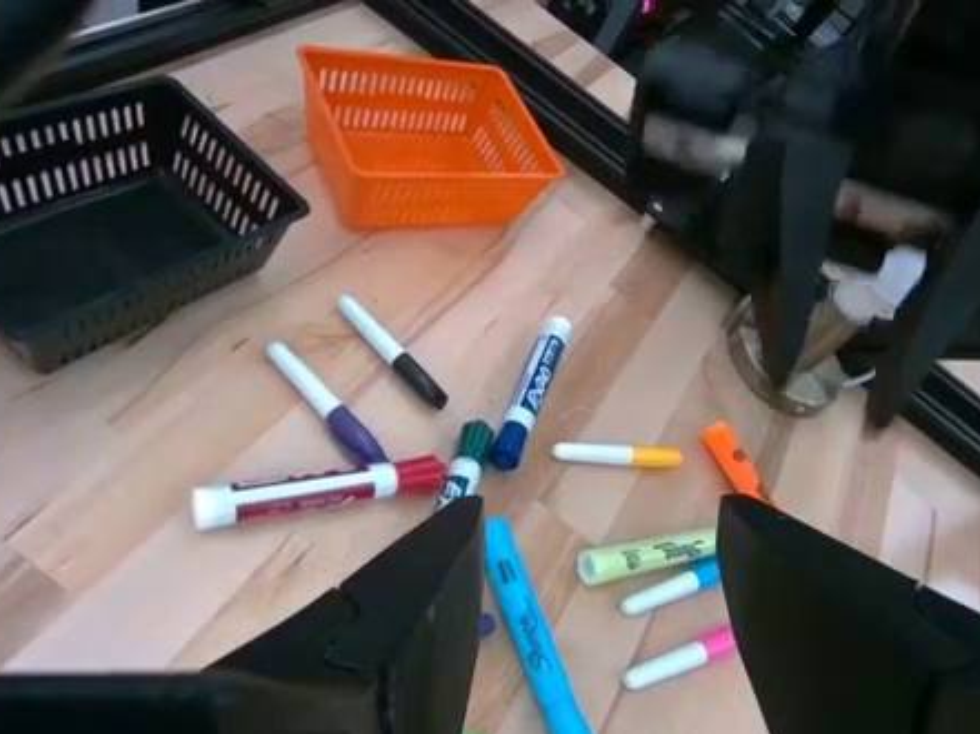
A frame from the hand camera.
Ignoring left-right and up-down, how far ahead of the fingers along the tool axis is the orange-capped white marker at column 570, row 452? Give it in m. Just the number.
0.295
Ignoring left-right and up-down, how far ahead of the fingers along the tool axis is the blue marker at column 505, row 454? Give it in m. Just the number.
0.269
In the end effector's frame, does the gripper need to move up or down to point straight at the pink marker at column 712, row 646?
down
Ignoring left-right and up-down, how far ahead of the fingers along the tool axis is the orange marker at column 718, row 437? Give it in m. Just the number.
0.348
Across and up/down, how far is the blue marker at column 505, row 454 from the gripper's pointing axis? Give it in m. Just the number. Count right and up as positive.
[-0.032, -0.105]
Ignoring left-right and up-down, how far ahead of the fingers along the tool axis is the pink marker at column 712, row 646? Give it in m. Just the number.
0.228
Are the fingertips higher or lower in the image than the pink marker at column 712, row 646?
higher
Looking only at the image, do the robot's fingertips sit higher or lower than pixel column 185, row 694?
higher
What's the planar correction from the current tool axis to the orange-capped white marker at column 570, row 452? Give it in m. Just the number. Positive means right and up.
[0.005, -0.115]
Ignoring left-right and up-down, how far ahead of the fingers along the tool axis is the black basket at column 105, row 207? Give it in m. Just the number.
0.305
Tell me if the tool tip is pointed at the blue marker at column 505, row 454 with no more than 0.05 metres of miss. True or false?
false
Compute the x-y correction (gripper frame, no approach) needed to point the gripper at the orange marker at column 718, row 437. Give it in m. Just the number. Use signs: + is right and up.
[0.106, -0.127]
